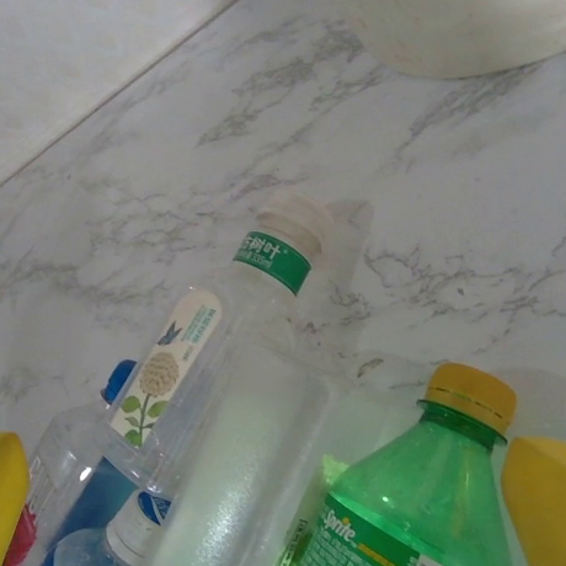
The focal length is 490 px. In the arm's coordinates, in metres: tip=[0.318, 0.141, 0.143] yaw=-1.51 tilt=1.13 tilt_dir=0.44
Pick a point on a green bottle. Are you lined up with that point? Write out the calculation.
Green bottle: pixel (416, 503)
Spot straight below the gripper: (427, 504)
Error right in the image: about -0.003 m
Error up in the image: about 0.000 m
Image right, in the arm's axes = (cos(yaw), sin(yaw)) = (cos(-1.51), sin(-1.51)) = (0.061, -0.998)
Image up, in the arm's axes = (-sin(yaw), cos(yaw)) = (0.998, 0.061)
Move = error right * image right + error up * image up = -0.003 * (0.061, -0.998) + 0.000 * (0.998, 0.061) = (0.000, 0.003) m
Target = tip + move = (0.318, 0.141) + (0.000, 0.003) = (0.318, 0.144) m
Distance to move = sqrt(0.000^2 + 0.003^2) = 0.003 m
Lined up (within 0.02 m)? 0.003 < 0.02, so yes
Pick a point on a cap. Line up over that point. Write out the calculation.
Cap: pixel (463, 388)
Spot straight below the gripper: (427, 504)
Error right in the image: about 0.014 m
Error up in the image: about 0.037 m
Image right, in the arm's axes = (cos(yaw), sin(yaw)) = (cos(-1.51), sin(-1.51)) = (0.061, -0.998)
Image up, in the arm's axes = (-sin(yaw), cos(yaw)) = (0.998, 0.061)
Move = error right * image right + error up * image up = 0.014 * (0.061, -0.998) + 0.037 * (0.998, 0.061) = (0.038, -0.012) m
Target = tip + move = (0.318, 0.141) + (0.038, -0.012) = (0.356, 0.129) m
Distance to move = sqrt(0.038^2 + (-0.012)^2) = 0.040 m
Lined up to begin with (within 0.02 m)? 0.040 >= 0.02, so no
